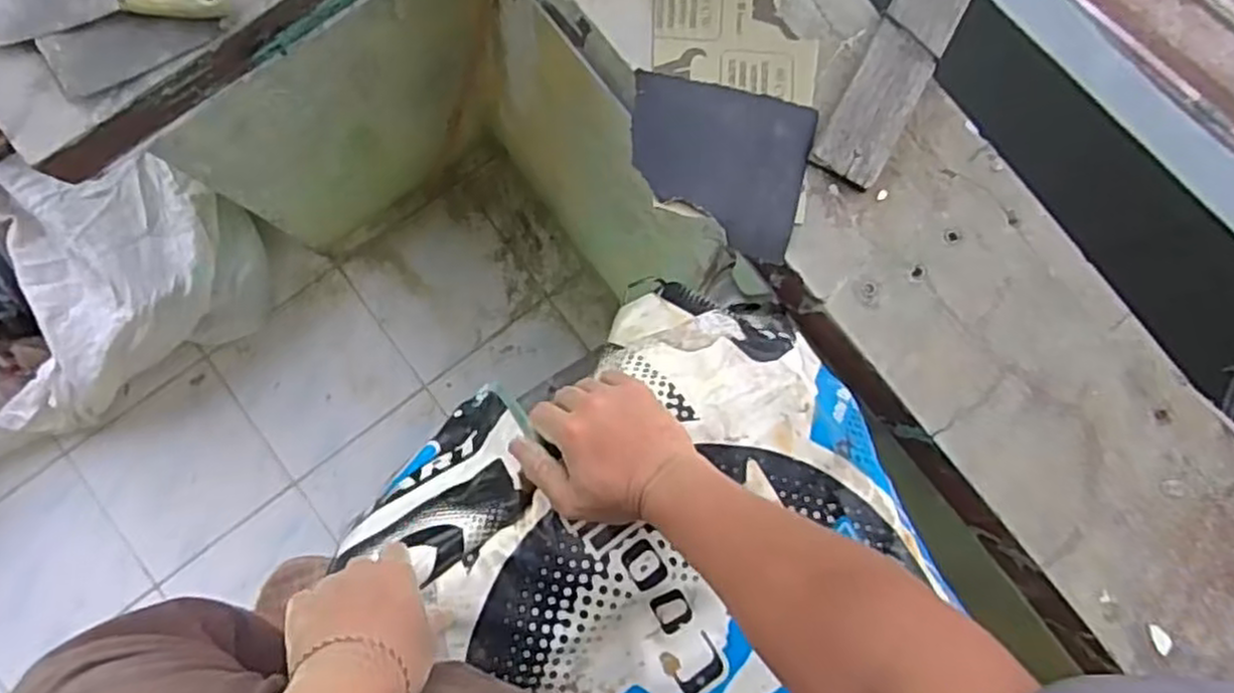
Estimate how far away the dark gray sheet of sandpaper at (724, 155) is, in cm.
65.4
